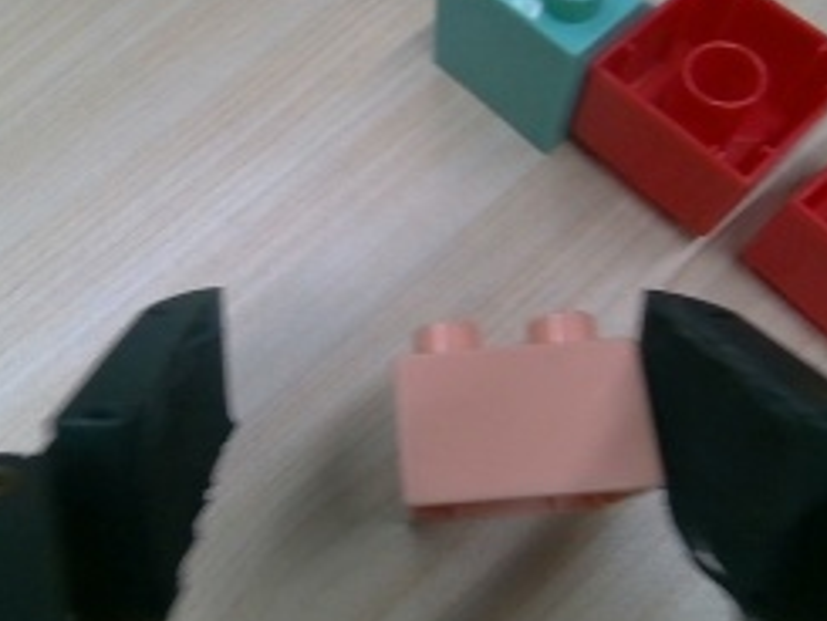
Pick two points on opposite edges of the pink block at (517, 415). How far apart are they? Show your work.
True span ≈ 2.9 cm
Opposite edges: (400, 424), (646, 406)
Apparent span = √((646 − 400)² + (424 − 406)²) = 247 px
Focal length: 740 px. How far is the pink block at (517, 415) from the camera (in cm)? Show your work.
Distance = focal length × true span / apparent span = 740 × 2.9 / 247 = 8.7 cm
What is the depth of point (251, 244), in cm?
13.9
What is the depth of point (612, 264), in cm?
13.2
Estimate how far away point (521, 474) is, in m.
0.082
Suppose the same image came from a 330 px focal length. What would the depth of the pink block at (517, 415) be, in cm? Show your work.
Distance = focal length × true span / apparent span = 330 × 2.9 / 247 = 3.9 cm
